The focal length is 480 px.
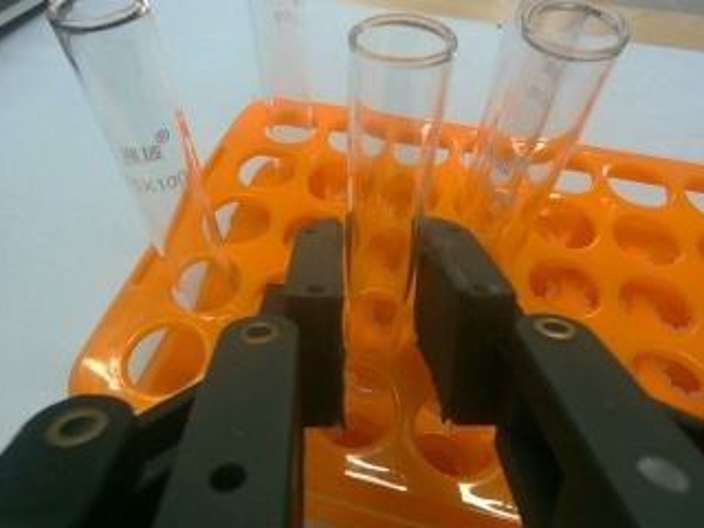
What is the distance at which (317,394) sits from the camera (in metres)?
0.079

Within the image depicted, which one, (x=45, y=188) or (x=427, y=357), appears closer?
(x=427, y=357)

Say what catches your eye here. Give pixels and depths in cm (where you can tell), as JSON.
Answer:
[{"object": "orange rack", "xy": [650, 221], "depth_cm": 13.8}, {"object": "clear test tube", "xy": [397, 133]}]

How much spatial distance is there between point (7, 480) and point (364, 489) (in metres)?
0.064

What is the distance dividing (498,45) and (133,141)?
0.883 feet

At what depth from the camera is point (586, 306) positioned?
123 millimetres

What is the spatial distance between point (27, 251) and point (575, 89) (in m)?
0.203

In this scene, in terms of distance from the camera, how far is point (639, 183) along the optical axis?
0.152m

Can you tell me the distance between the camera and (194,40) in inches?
11.50

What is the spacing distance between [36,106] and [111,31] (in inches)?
8.87

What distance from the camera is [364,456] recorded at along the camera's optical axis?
9.4 cm

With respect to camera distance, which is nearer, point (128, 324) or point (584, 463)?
point (584, 463)

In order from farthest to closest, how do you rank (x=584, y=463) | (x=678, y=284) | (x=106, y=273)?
(x=106, y=273), (x=678, y=284), (x=584, y=463)

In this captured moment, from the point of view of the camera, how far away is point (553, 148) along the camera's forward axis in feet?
0.287

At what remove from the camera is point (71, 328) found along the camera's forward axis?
16.8cm

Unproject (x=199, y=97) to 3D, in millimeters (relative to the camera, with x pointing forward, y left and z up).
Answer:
(256, 83, 90)

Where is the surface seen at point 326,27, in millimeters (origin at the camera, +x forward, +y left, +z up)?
(304, 16, 151)

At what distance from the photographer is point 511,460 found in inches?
2.89
